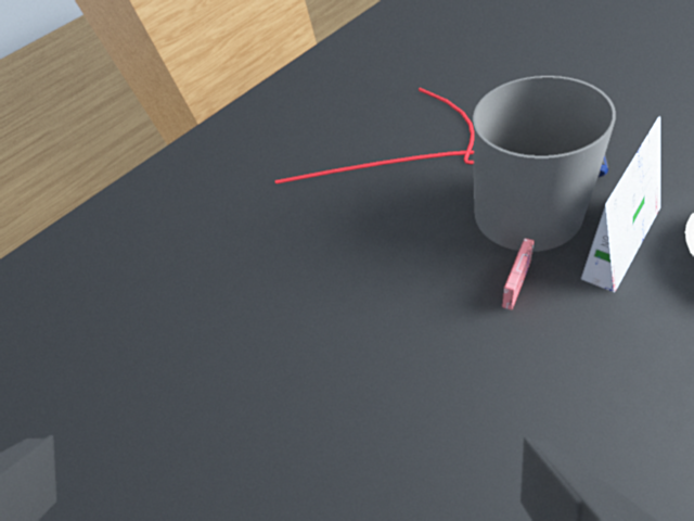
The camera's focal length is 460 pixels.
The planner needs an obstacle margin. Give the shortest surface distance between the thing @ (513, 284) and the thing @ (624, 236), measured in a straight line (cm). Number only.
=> 4
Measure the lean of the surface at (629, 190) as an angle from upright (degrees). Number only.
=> 16
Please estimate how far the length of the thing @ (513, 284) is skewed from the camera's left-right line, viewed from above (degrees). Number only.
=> 61
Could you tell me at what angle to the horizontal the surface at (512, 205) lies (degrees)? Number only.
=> 89
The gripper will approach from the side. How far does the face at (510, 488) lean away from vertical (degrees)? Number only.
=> 90
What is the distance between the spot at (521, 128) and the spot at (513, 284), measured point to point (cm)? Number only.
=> 16
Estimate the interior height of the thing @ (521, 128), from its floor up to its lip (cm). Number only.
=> 11
